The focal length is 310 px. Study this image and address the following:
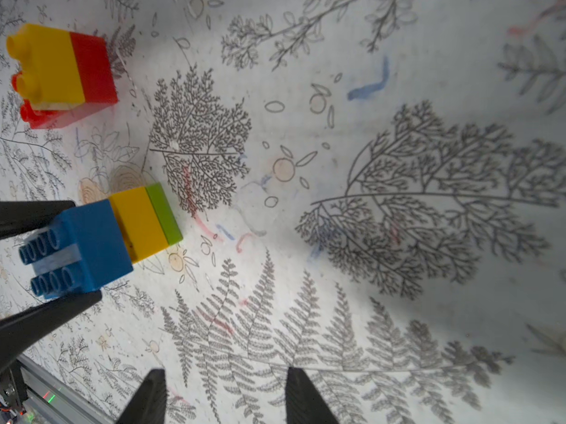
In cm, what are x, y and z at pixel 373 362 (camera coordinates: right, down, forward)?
(3.3, 5.4, 12.8)

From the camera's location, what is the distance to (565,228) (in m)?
0.096

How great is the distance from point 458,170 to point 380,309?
0.051m

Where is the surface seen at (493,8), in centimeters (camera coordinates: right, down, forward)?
(5.2, -4.8, 9.0)

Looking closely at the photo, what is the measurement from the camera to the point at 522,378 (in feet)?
0.358

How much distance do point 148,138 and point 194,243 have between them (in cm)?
5.6

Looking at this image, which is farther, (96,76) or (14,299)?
(14,299)

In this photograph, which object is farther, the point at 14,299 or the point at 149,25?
the point at 14,299

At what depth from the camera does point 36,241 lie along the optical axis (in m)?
0.116

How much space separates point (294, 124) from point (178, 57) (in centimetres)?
6.2

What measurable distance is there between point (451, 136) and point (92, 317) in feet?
0.810

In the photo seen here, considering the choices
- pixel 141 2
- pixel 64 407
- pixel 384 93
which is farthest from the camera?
pixel 64 407

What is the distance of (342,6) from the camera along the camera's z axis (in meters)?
0.102

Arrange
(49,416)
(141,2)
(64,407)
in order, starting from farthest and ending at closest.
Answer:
(49,416) > (64,407) > (141,2)

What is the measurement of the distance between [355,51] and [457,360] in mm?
100

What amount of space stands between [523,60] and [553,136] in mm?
19

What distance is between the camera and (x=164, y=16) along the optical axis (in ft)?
0.422

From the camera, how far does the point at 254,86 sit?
120 mm

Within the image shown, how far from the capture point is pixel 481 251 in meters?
0.105

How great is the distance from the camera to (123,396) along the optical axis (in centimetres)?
22.2

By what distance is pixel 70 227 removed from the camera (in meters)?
0.106

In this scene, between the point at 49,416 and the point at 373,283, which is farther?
the point at 49,416

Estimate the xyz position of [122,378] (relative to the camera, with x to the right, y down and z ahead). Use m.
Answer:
(-0.122, 0.118, 0.217)
